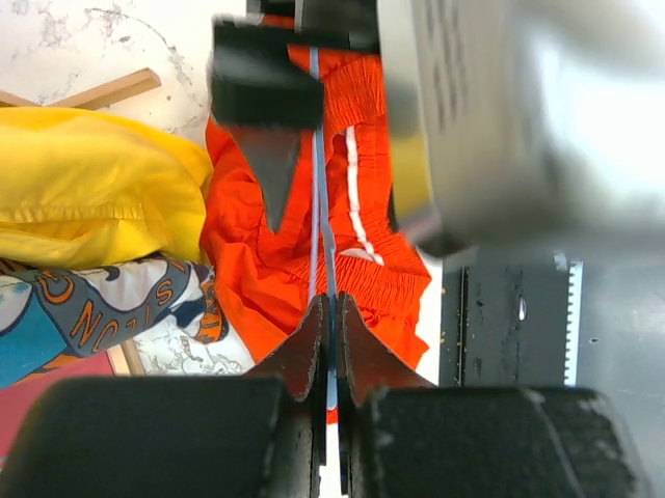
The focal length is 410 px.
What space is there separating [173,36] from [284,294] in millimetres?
315

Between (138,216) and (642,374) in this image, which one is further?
(642,374)

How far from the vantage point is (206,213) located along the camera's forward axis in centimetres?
40.2

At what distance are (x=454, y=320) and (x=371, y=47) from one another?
15.55 inches

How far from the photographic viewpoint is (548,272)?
1.486ft

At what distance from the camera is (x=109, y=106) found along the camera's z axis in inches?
18.05

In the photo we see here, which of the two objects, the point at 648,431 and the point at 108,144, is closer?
the point at 108,144

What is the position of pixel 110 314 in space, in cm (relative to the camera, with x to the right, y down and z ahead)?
(-12.5, 3.5, 22.2)

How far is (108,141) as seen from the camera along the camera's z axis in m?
0.217

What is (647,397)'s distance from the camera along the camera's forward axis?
1.520 ft

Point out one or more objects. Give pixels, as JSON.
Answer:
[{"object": "hanger", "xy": [317, 156]}]

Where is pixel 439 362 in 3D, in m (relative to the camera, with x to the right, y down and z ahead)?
(0.117, 0.131, 0.475)

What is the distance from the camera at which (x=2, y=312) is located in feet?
0.504

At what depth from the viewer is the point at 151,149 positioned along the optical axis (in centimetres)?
27.0

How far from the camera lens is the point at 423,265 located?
45.3 centimetres

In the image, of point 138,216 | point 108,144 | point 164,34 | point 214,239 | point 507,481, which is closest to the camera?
point 507,481

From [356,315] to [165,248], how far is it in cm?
23.9

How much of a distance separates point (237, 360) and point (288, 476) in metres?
0.457
